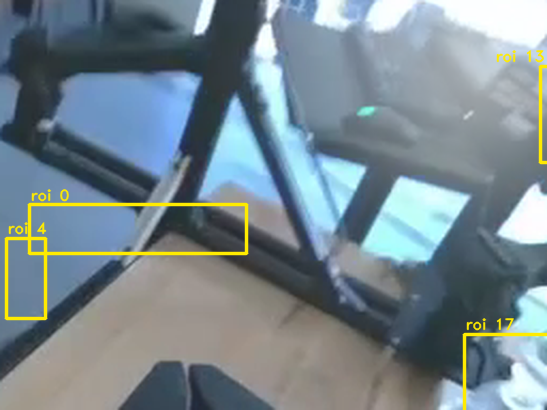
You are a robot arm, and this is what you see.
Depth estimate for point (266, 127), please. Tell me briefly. Looking through the camera, point (266, 127) is about 81.4 cm away.
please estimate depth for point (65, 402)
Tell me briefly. The z-distance from the camera to point (65, 402) is 60.7 cm.
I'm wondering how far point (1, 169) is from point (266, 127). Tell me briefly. The direct distance between point (266, 127) and point (1, 169) works out to 185.9 cm.
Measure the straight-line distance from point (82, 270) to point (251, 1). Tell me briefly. The distance from point (82, 270) to point (251, 1) is 34.8 cm.
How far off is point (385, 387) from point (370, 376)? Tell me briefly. As the crow flies, point (370, 376) to point (385, 387) is 2.0 cm.
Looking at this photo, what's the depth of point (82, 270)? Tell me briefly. The estimated depth of point (82, 270) from the camera is 77.6 cm.
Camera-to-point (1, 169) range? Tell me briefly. From where the picture was taken, point (1, 169) is about 239.9 cm away.
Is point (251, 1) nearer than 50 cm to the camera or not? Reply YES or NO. NO
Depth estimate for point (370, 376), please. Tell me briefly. The range from the camera to point (370, 376) is 80.1 cm.
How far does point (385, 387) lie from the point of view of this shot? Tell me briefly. Point (385, 387) is at a depth of 79.2 cm.
